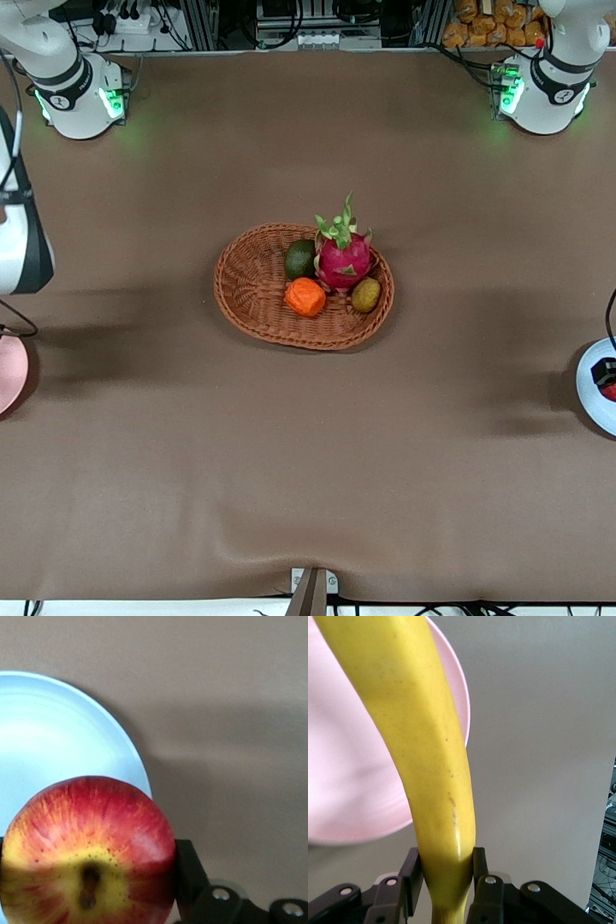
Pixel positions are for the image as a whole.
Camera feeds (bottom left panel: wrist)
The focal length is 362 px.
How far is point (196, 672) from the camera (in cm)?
26.1
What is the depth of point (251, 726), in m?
0.261
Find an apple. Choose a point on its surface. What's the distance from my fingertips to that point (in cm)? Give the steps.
Where the fingertips would meet: at (90, 867), depth ≈ 16.4 cm
Apple: at (86, 863), depth ≈ 12.3 cm
Forward = object depth - fingertip depth = 12.3 - 16.4 = -4.1 cm
Right of the fingertips ≈ 0.2 cm
Down from the fingertips ≈ -1.7 cm
Distance = √(forward² + right² + down²) = √((-4.1)² + 0.2² + (-1.7)²) = 4.4 cm
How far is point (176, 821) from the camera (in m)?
0.268
